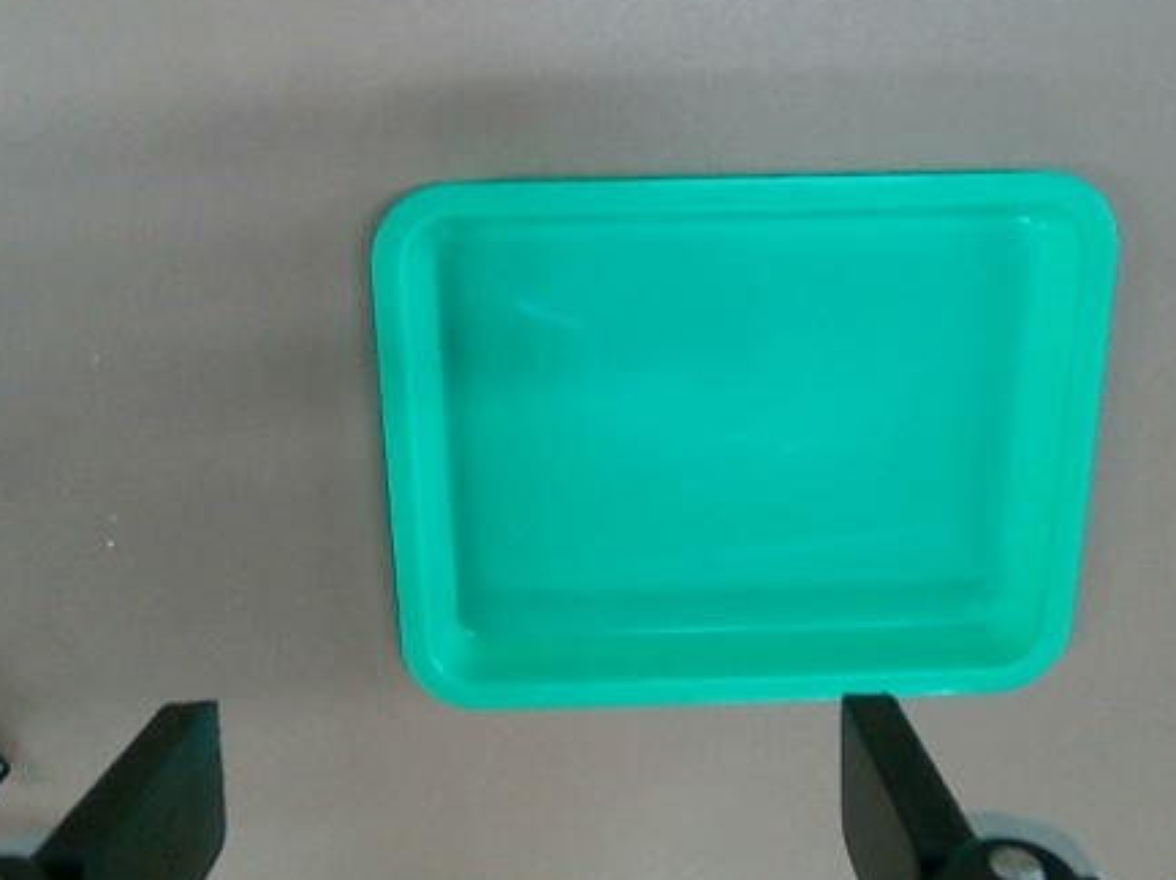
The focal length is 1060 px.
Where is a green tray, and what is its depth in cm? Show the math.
Location: (737, 438)
Endpoints: (387, 446), (1096, 433)
Span in the image = sqrt((1096 - 387)^2 + (446 - 433)^2) = 709 px
Physical span: about 33.2 cm
Depth = focal length * physical span / span in the image = 1060 * 33.2 / 709 = 49.6 cm
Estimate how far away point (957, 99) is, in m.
0.471
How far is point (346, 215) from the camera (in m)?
0.480
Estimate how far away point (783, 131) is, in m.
0.474
